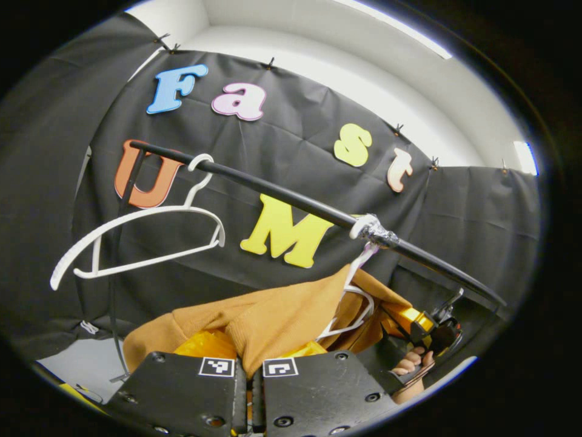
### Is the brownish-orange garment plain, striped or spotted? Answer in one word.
Plain

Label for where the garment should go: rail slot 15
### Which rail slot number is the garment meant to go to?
Slot 15

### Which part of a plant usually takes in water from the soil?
The roots

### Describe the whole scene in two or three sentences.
A fisheye view shows a dark rail crossing in front of a black cloth backdrop decorated with colourful letters. An empty white hanger hangs on the left of the rail, and a brownish-orange garment is on another white hanger to the right. Black gripper jaws are at the bottom, and a hand is visible at the lower right.

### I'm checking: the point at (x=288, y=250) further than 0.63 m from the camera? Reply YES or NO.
YES

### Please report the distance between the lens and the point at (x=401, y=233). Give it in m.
approx. 0.838 m

